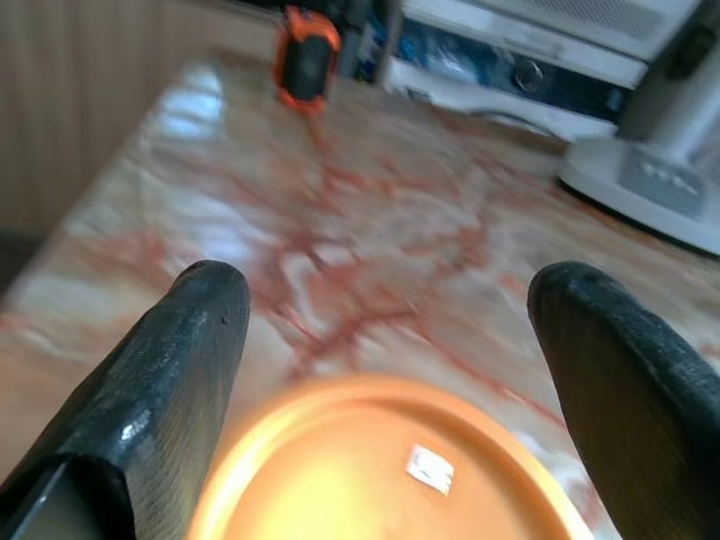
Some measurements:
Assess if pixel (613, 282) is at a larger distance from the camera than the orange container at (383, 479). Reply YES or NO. NO
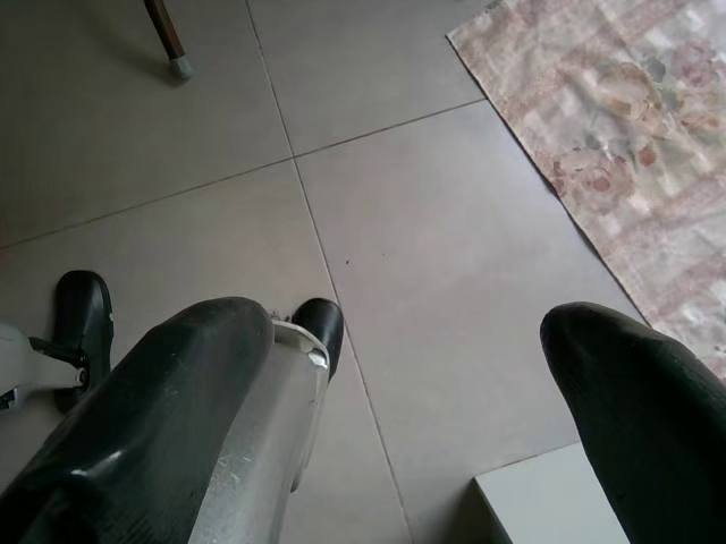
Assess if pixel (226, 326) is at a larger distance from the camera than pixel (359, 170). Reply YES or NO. NO
